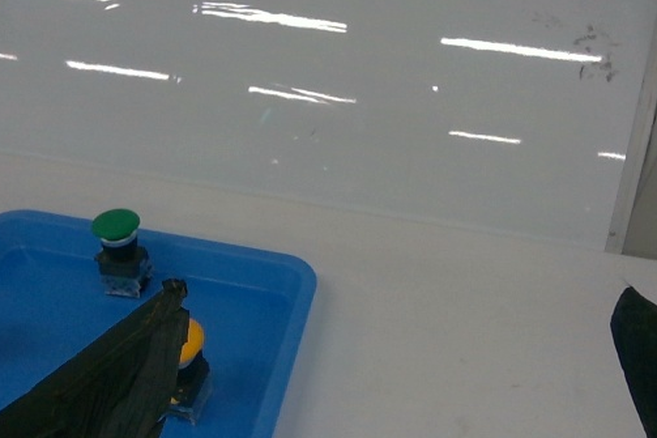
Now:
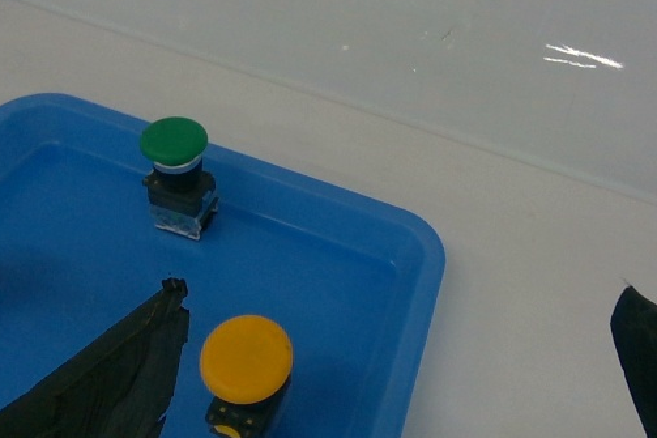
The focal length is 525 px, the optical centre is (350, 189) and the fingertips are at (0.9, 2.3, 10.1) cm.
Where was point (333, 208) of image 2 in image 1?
[236, 260]
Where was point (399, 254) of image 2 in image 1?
[286, 285]
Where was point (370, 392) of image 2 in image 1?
[266, 375]
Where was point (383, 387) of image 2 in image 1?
[272, 366]
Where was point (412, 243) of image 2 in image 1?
[293, 276]
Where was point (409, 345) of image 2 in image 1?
[290, 336]
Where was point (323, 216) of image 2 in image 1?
[229, 267]
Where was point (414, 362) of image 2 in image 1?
[294, 347]
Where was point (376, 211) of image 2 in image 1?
[267, 257]
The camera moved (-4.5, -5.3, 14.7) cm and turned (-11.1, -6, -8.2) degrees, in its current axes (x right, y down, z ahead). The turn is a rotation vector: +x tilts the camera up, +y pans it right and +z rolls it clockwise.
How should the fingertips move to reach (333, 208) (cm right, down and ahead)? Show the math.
Same point in image 1: (236, 260)
Lens distortion: small
Corrected for the turn = (236, 260) rotated by (11.1, 6, 8.2) degrees = (291, 145)
Parallax in y = 145 - 208 = -63 px
Pixels from centre = 145 - 189 = -44 px
Depth = (focal length * move down - pixels from centre * move ahead) / parallax = (525 * (-5.3) - (-44) * 14.7) / (-63) = (-2782.5 - (-646.8)) / (-63) = -2135.7 / (-63) = 33.9 cm
Right of the camera = (x - centre x) * depth / focal length = (333 - 350) * 33.9 / 525 = -1.1 cm
Down from the camera = (y - centre y) * depth / focal length = (208 - 189) * 33.9 / 525 = 1.2 cm
From the fingertips = (right, down, depth) - fingertips = (-1.1, 1.2, 33.9) - (0.9, 2.3, 10.1) = (-2.0, -1.1, 23.8) cm
Between the fingers? no
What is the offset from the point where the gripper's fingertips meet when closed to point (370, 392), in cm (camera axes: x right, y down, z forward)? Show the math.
Same point in image 1: (266, 375)
Lens distortion: small
Corrected for the turn = (266, 375) rotated by (11.1, 6, 8.2) degrees = (307, 256)
Parallax in y = 256 - 392 = -136 px
Pixels from centre = 256 - 189 = 67 px
Depth = (focal length * move down - pixels from centre * move ahead) / parallax = (525 * (-5.3) - 67 * 14.7) / (-136) = (-2782.5 - 984.9) / (-136) = -3767.4 / (-136) = 27.7 cm
Right of the camera = (x - centre x) * depth / focal length = (370 - 350) * 27.7 / 525 = 1.1 cm
Down from the camera = (y - centre y) * depth / focal length = (392 - 189) * 27.7 / 525 = 10.7 cm
From the fingertips = (right, down, depth) - fingertips = (1.1, 10.7, 27.7) - (0.9, 2.3, 10.1) = (0.2, 8.4, 17.6) cm
Between the fingers? no
